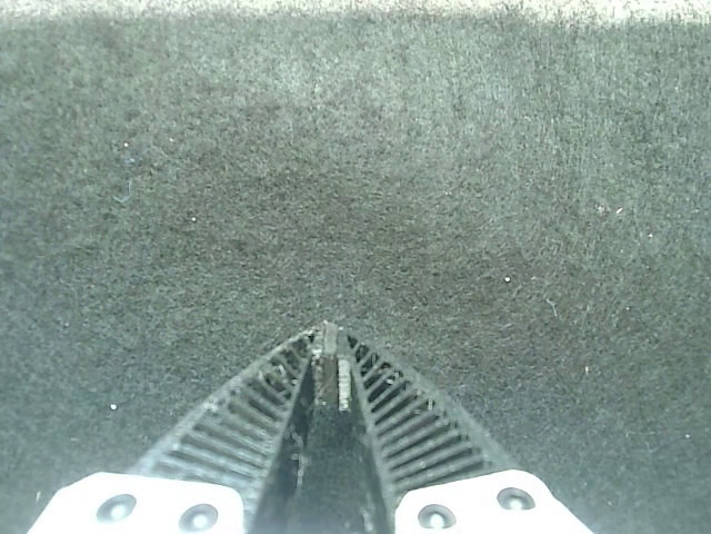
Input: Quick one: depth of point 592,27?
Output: Approximately 0.162 m
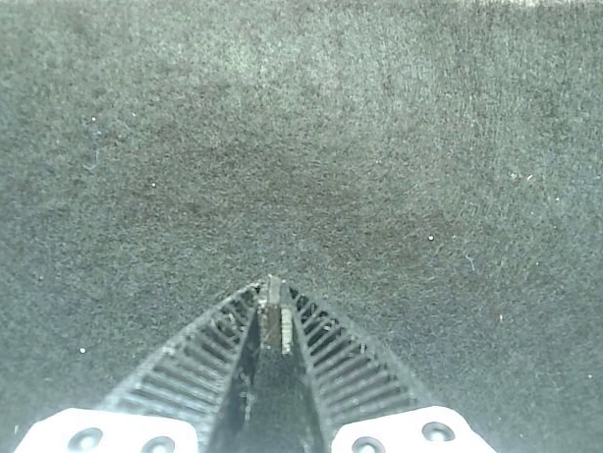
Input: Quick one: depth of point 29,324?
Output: Approximately 0.144 m
